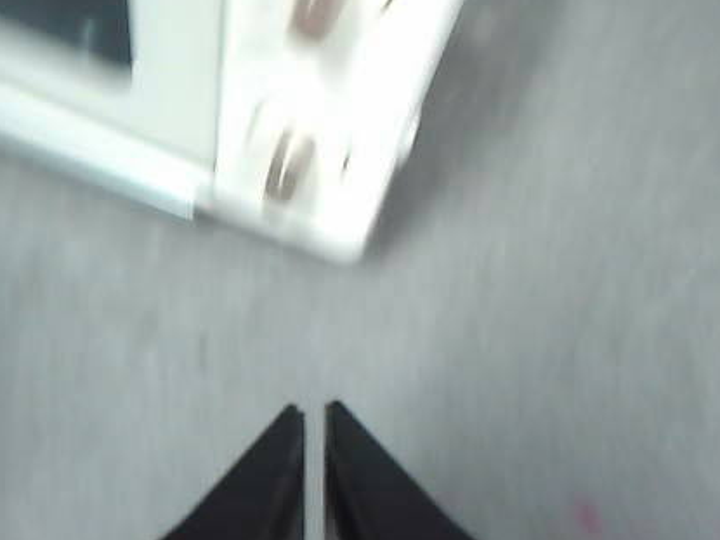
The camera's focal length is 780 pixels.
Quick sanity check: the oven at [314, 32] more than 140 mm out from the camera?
Yes.
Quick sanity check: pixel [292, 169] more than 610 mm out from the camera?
No.
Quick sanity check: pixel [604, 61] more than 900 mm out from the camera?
No.
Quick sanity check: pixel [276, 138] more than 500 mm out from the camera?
No.
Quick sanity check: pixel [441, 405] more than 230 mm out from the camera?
Yes.
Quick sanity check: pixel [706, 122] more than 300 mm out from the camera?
Yes.
